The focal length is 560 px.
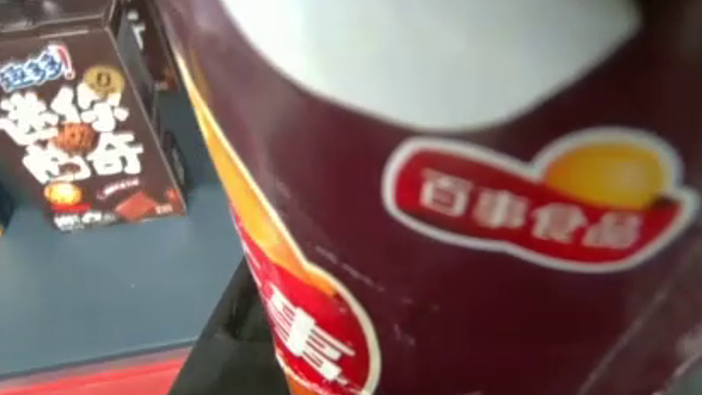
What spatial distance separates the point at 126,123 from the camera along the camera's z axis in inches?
13.18

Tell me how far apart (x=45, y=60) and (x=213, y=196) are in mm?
145

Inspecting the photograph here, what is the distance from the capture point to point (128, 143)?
0.346 m

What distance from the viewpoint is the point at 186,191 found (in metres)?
0.406

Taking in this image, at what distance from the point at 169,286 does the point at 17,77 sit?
146mm

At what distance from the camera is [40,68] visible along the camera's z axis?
0.302 metres

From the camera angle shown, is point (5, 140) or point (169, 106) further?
point (169, 106)

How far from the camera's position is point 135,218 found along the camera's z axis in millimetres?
394

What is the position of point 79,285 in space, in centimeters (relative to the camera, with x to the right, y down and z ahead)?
(-17.2, 5.6, 36.9)

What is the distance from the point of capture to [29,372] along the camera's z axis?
333mm

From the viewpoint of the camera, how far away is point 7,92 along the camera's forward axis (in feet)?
1.014

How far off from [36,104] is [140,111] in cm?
5.2

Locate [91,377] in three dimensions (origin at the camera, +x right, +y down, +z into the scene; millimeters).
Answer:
(-146, 102, 328)

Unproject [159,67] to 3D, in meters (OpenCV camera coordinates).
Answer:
(-0.154, -0.105, 0.467)

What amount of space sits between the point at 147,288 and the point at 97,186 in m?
0.072

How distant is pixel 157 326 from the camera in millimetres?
347

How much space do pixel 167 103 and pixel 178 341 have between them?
218 millimetres

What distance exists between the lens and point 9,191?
40.7 centimetres

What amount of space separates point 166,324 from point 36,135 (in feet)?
0.429
